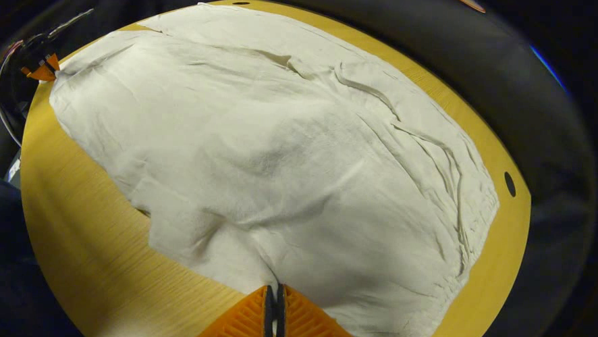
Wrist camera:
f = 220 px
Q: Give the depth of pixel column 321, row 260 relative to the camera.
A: ~13.5 cm
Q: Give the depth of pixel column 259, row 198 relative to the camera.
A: ~14.6 cm
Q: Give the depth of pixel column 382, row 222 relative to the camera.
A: ~15.5 cm
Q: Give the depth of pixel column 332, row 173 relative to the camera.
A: ~16.4 cm
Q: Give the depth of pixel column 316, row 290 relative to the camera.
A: ~12.6 cm
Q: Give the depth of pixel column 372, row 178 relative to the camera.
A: ~17.1 cm
